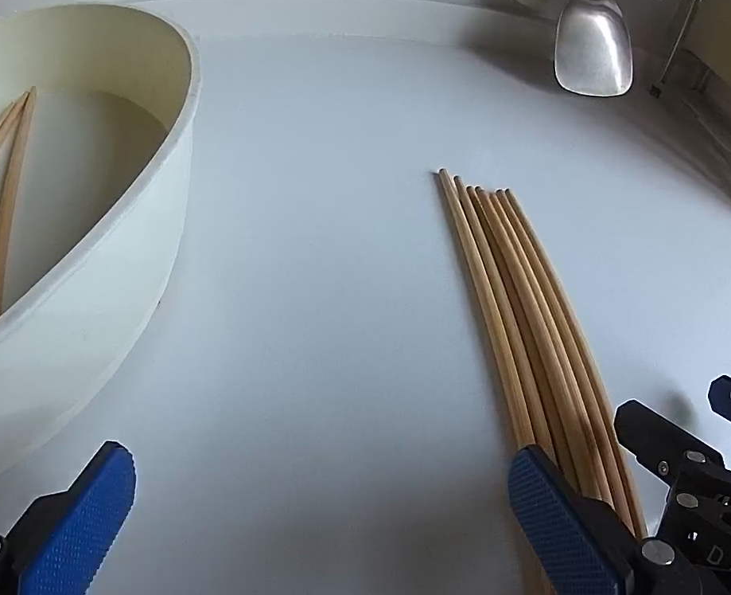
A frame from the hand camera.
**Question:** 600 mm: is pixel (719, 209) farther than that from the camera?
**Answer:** No

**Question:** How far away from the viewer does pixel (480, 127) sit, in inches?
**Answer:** 12.5 in

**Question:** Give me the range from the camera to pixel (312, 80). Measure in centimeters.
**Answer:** 32.4 cm

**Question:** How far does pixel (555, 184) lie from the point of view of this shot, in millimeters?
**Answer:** 291 mm

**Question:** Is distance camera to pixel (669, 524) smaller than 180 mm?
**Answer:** Yes

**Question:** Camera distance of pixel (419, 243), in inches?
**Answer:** 9.4 in

